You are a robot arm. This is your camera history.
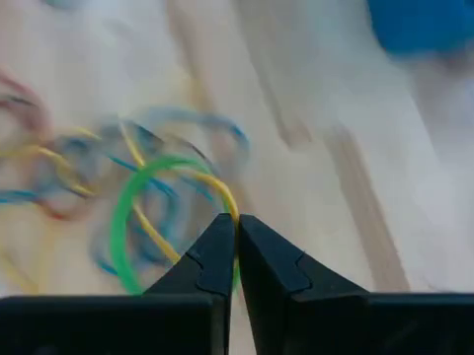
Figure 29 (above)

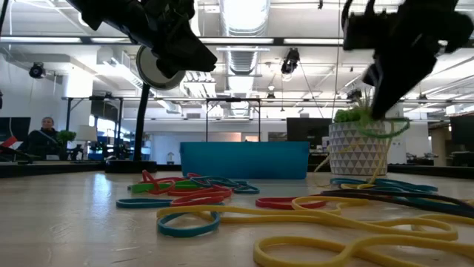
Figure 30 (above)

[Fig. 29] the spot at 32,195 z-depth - 0.180 meters
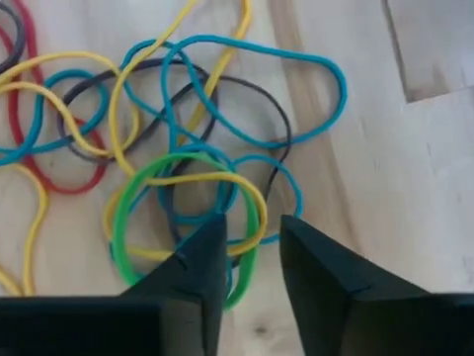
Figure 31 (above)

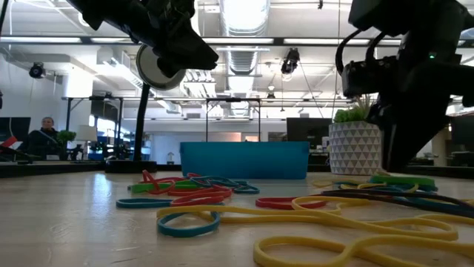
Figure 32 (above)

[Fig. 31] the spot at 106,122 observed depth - 0.126 meters
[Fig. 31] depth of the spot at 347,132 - 0.127 meters
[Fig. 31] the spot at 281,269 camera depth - 0.129 meters
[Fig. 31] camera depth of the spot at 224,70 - 0.126 meters
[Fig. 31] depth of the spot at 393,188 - 0.128 meters
